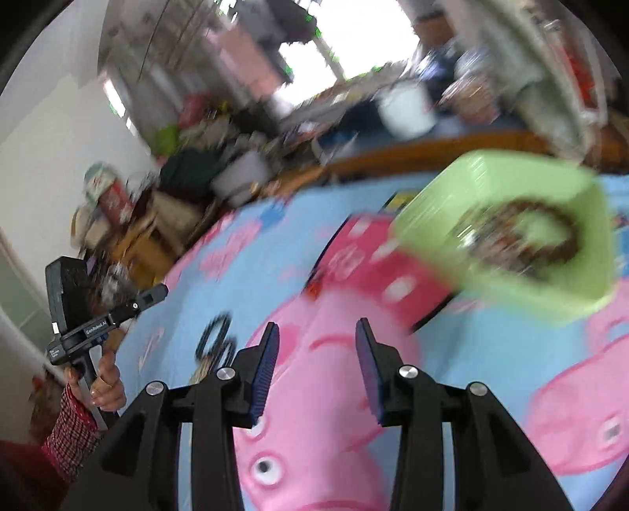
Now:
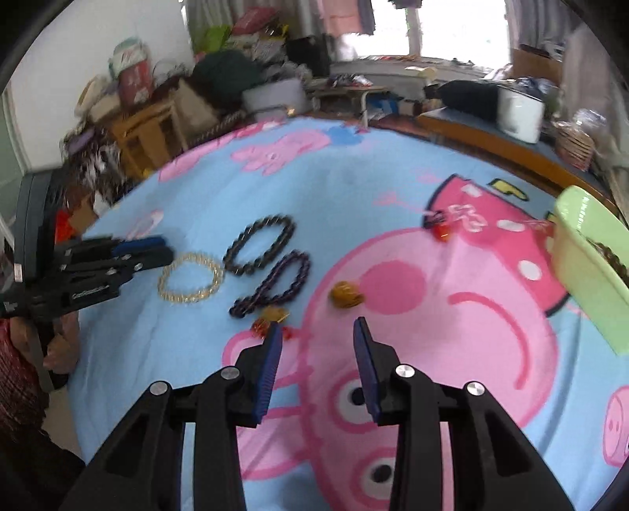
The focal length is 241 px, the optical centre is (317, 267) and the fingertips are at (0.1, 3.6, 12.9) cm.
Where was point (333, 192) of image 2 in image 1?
[254, 280]
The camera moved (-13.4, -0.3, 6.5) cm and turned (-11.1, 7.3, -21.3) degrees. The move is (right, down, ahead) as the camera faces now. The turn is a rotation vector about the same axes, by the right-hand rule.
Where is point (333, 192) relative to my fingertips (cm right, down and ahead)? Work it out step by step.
In image 1: (254, 280)
Lens distortion: small
Corrected for the turn = (254, 280) rotated by (11.1, -7.3, 21.3) degrees = (227, 202)
Disparity in x = 227 - 333 = -106 px
Pixels from centre = 227 - 317 = -90 px
Depth = (focal length · move right - pixels from centre · move ahead) / disparity = (241 · (-13.4) - (-90) · 6.5) / (-106) = (-3229.4 - (-585)) / (-106) = -2644.4 / (-106) = 24.9 cm
Right of the camera ≈ 1.8 cm
Down from the camera ≈ -8.1 cm
Offset = (right, down, depth) - fingertips = (1.8, -8.1, 24.9) - (0.1, 3.6, 12.9) = (1.7, -11.7, 12.0) cm
Would closing now pinch that exact spot? no
